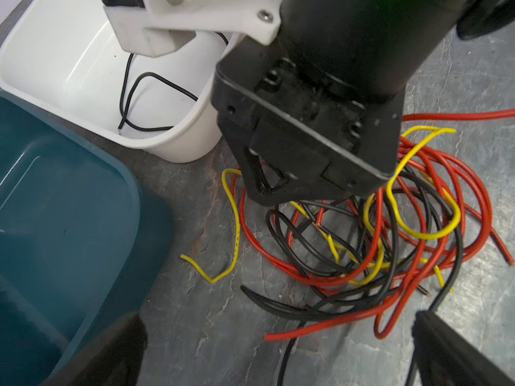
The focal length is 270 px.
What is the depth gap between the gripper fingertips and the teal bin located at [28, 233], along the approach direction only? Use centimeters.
Projected onto the approach axis, the distance from the fingertips to the teal bin located at [28, 233] comes to 15.8 cm.
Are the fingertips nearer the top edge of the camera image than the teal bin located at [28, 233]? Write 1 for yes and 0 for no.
0.
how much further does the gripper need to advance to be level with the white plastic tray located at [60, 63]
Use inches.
Depth-wise, along the approach, the white plastic tray located at [60, 63] lies in front of the fingers by 10.6 in.
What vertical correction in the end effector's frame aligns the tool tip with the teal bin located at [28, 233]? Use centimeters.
In the tool frame, the vertical correction needed to align with the teal bin located at [28, 233] is 8.1 cm down.
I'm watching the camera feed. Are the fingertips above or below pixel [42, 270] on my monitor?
The fingertips appear below pixel [42, 270] in the photo.
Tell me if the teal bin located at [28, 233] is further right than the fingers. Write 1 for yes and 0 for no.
0
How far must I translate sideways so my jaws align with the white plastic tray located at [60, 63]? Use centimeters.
I need to move sideways to line up with the white plastic tray located at [60, 63], and the move is 23.7 cm to the left.
